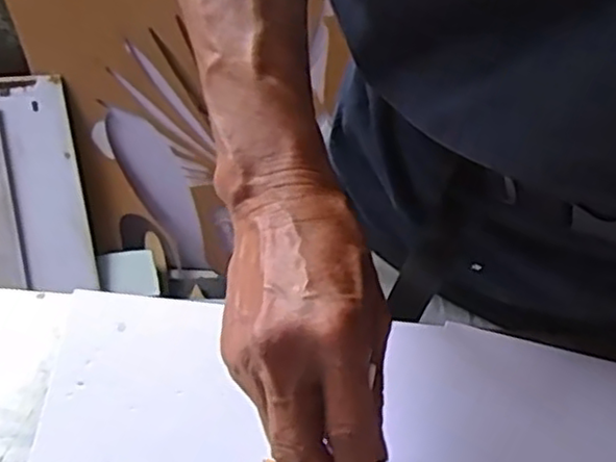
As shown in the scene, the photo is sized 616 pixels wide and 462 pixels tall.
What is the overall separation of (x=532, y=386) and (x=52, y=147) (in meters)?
0.990

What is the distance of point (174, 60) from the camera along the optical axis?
3.783ft

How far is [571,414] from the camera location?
409 mm

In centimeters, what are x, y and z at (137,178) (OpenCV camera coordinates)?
(-29.5, -8.7, 126.7)

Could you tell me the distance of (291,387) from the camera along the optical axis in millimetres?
283

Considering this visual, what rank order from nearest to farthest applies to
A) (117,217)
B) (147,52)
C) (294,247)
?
(294,247) < (147,52) < (117,217)

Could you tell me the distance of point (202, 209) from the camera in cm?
129.8

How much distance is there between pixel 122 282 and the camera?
1271mm

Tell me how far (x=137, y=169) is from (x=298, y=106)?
3.189 feet

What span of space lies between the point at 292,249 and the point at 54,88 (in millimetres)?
991

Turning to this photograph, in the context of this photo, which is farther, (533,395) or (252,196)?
(533,395)

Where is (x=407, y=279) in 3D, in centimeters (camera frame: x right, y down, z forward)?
(5.7, 2.9, 41.0)

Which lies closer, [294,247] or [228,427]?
[294,247]

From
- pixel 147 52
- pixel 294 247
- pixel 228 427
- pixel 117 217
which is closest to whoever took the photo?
pixel 294 247

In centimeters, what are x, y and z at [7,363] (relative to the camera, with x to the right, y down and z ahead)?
(-18.6, 8.3, 44.3)

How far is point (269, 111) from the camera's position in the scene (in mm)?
332

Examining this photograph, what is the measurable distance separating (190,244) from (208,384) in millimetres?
916

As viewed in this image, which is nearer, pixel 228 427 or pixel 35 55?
pixel 228 427

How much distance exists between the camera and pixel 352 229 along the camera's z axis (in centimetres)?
31.8

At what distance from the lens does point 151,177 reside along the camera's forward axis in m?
1.275

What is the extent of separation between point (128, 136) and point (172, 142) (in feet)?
0.251

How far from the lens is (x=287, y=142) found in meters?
0.330

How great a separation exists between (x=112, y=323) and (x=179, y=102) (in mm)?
801
